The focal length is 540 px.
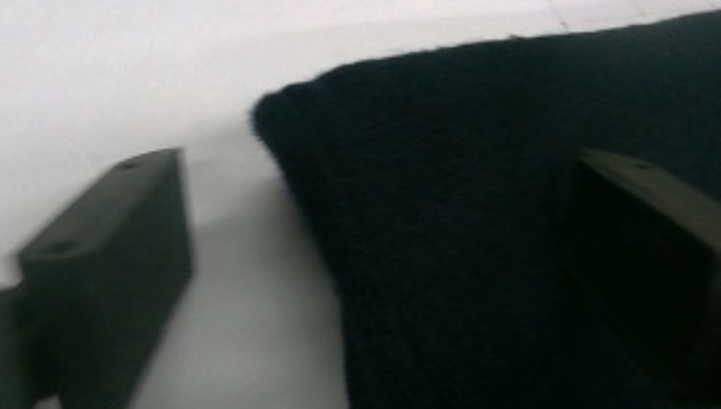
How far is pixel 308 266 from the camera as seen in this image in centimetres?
10.4

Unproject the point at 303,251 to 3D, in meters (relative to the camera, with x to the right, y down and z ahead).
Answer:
(-0.011, 0.009, 0.105)

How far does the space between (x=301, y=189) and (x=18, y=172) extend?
0.057 m

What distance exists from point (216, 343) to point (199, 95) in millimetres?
55

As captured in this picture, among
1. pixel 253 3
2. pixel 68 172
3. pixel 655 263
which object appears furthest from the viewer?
pixel 253 3

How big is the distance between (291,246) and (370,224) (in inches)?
0.78

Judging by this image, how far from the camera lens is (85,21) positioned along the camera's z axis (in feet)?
0.404

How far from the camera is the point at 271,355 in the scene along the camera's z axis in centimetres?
10.6

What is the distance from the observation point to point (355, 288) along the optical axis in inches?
3.55

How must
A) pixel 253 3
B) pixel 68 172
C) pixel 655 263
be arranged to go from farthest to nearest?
pixel 253 3
pixel 68 172
pixel 655 263

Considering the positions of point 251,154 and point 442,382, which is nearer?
point 442,382

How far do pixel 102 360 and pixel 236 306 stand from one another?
32 mm

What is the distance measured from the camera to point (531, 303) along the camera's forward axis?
0.318 ft

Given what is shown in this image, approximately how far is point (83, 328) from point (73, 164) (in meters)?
0.049

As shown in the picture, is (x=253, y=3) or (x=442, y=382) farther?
(x=253, y=3)

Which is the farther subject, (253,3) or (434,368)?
(253,3)

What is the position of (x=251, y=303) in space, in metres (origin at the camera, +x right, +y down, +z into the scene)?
(-0.021, 0.019, 0.101)

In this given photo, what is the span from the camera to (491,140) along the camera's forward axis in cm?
10.4

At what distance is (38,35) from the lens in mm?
119

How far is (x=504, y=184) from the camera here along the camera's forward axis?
0.338 ft

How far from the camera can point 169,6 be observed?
0.130 m

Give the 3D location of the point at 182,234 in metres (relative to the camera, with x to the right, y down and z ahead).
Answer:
(-0.032, 0.005, 0.095)

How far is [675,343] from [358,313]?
4.7 cm
